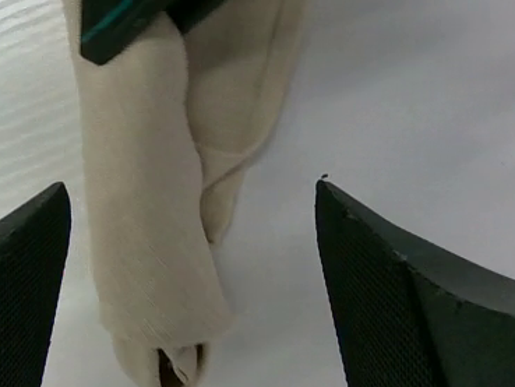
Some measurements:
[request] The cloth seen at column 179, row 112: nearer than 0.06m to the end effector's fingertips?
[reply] Yes
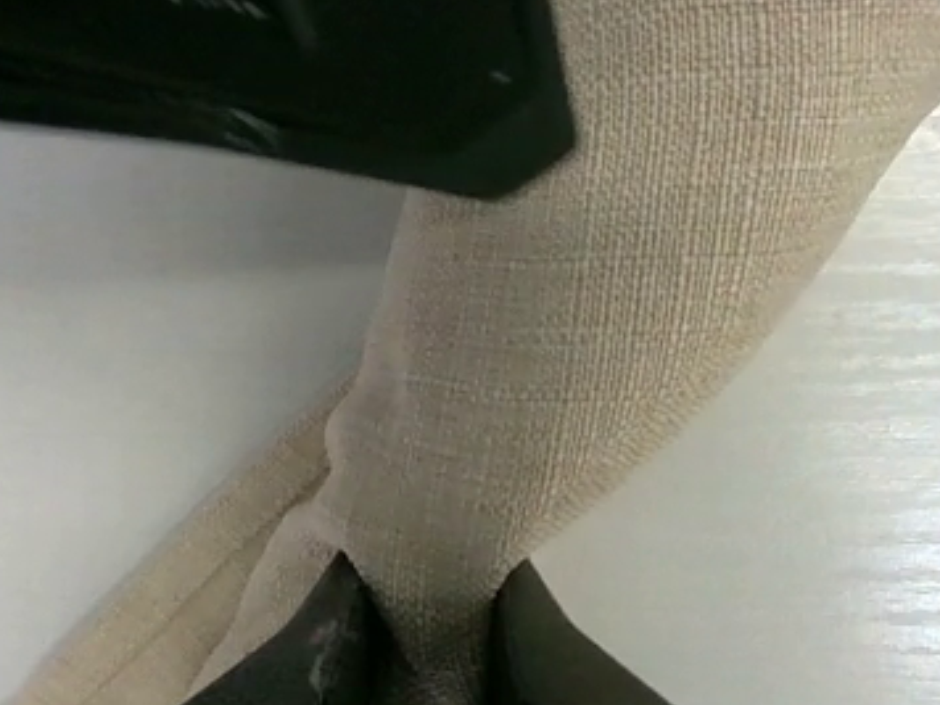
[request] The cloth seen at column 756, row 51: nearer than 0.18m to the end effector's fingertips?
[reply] Yes
